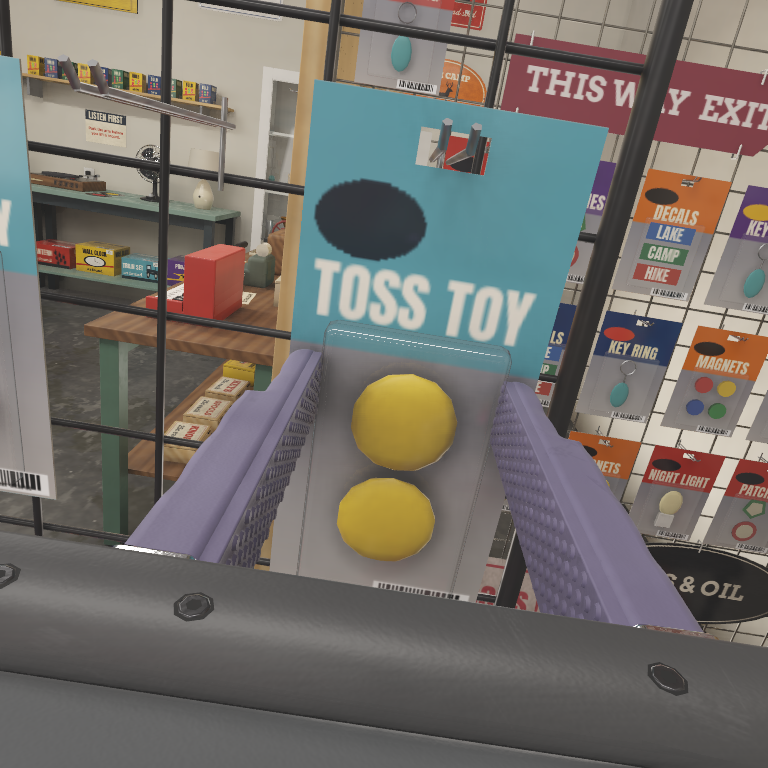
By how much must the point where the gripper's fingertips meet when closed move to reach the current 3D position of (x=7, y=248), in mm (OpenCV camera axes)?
(-169, -62, 34)

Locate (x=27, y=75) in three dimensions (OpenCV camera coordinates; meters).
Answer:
(-2.600, -2.250, 4.142)

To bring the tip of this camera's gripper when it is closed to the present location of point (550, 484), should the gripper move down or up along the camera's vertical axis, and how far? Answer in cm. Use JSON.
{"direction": "down", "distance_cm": 1.9}

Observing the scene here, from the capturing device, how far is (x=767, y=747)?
0.205ft

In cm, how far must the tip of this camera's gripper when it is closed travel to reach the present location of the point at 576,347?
12.8

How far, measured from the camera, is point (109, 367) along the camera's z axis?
5.743 ft

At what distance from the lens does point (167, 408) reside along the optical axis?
9.996 feet

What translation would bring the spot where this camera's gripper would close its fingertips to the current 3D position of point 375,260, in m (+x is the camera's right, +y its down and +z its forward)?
(-0.012, -0.046, -0.017)

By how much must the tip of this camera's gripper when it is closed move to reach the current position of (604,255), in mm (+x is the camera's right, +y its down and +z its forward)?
(99, -68, 71)

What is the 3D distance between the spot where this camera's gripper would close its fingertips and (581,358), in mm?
131

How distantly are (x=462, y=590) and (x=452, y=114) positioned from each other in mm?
185

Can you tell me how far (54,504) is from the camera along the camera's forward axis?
2143 mm

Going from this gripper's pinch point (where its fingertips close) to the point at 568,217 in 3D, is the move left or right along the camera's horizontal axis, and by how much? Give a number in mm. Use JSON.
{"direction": "right", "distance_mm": 50}

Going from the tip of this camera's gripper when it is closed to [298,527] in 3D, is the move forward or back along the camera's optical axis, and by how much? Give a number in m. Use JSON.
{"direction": "forward", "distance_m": 0.027}

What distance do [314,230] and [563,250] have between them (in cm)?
8.2

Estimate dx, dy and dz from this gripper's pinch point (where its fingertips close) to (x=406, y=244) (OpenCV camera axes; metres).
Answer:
(-0.001, -0.051, -0.020)

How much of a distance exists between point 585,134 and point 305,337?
11.1 centimetres

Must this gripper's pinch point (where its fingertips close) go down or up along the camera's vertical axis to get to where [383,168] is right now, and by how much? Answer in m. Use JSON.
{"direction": "up", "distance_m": 0.073}

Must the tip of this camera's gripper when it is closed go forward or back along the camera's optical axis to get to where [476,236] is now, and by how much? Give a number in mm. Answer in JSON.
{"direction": "back", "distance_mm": 22}

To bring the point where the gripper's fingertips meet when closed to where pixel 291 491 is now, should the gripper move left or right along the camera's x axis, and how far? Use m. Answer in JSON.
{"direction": "left", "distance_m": 0.046}
